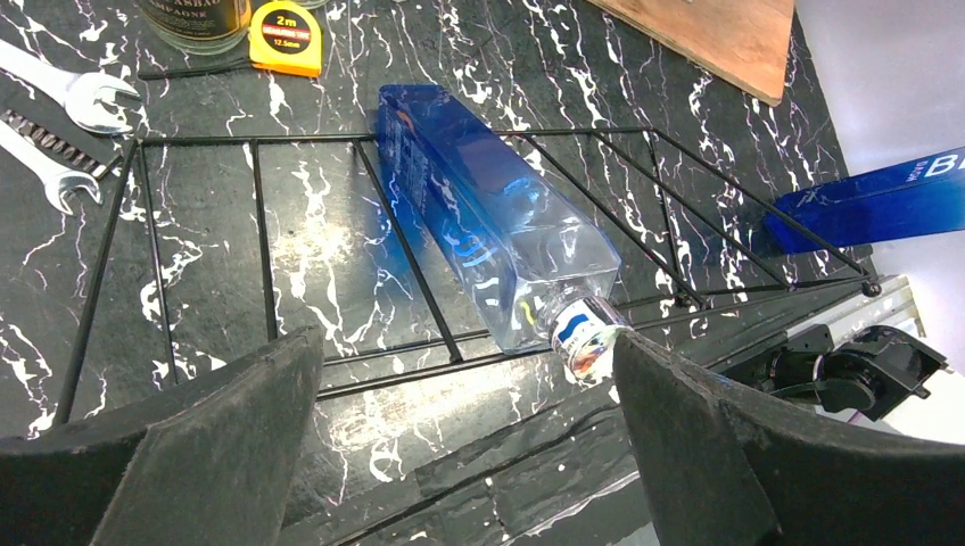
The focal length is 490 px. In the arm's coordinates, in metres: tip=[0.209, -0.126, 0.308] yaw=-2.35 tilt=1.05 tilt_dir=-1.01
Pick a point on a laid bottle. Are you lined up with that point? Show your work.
Laid bottle: at (530, 256)
Going straight down, the gripper lands at: (341, 339)
Error right in the image ≈ 0.057 m
Error up in the image ≈ 0.038 m
Image right, in the arm's axes = (cos(yaw), sin(yaw)) = (cos(-2.35), sin(-2.35)) = (-0.703, -0.711)
Image up, in the arm's axes = (-sin(yaw), cos(yaw)) = (0.711, -0.703)
Move = error right · image right + error up · image up = 0.057 · (-0.703, -0.711) + 0.038 · (0.711, -0.703) = (-0.013, -0.067) m
Goal = tip + move = (0.209, -0.126) + (-0.013, -0.067) = (0.196, -0.193) m
Length of the move = √((-0.013)² + (-0.067)²) = 0.068 m
Lined up (within 0.02 m)? 0.068 ≥ 0.02, so no
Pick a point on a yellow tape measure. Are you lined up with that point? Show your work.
Yellow tape measure: at (286, 33)
Going straight down, the gripper lands at: (341, 339)
Error right in the image ≈ -0.059 m
Error up in the image ≈ 0.253 m
Image right, in the arm's axes = (cos(yaw), sin(yaw)) = (cos(-2.35), sin(-2.35)) = (-0.703, -0.711)
Image up, in the arm's axes = (-sin(yaw), cos(yaw)) = (0.711, -0.703)
Move = error right · image right + error up · image up = -0.059 · (-0.703, -0.711) + 0.253 · (0.711, -0.703) = (0.221, -0.136) m
Goal = tip + move = (0.209, -0.126) + (0.221, -0.136) = (0.430, -0.262) m
Length of the move = √(0.221² + (-0.136)²) = 0.259 m
Lined up (within 0.02 m)? 0.259 ≥ 0.02, so no
